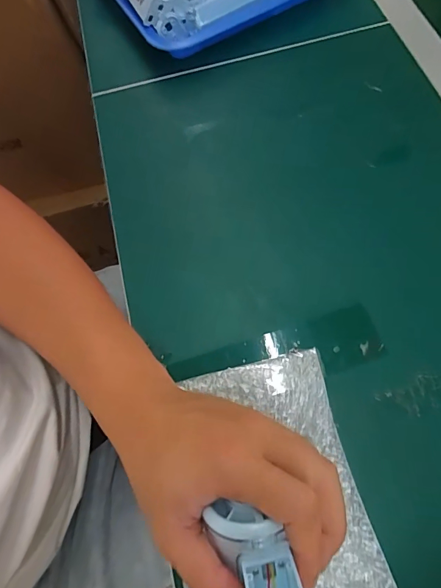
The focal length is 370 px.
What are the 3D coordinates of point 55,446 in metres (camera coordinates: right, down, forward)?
(-0.134, 0.123, 0.331)

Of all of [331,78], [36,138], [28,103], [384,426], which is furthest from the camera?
[36,138]

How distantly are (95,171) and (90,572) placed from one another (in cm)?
53.0

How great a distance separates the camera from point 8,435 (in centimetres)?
30.6

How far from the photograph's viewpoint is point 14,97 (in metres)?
0.499

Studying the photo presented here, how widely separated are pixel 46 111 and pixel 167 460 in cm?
51.3

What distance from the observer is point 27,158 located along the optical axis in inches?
24.12

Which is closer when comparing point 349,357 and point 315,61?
point 349,357

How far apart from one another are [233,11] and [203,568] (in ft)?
1.552

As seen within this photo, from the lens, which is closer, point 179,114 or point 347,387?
point 347,387

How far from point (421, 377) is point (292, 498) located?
0.489ft

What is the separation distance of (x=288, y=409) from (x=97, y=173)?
0.526 m

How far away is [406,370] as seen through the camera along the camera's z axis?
278 millimetres

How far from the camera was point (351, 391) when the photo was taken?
0.279 meters

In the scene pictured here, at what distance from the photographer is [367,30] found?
15.21 inches

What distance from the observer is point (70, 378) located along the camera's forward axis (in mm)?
270

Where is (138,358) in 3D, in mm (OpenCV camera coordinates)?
(-56, 44, 271)

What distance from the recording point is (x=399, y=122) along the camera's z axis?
0.344 metres

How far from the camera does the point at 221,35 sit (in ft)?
1.240

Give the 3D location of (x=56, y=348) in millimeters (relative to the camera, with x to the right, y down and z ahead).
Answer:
(-119, 38, 288)

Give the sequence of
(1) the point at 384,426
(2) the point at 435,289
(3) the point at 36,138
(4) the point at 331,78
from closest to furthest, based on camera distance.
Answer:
1. (1) the point at 384,426
2. (2) the point at 435,289
3. (4) the point at 331,78
4. (3) the point at 36,138

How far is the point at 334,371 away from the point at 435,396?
0.073 metres

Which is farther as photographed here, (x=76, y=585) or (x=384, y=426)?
(x=76, y=585)
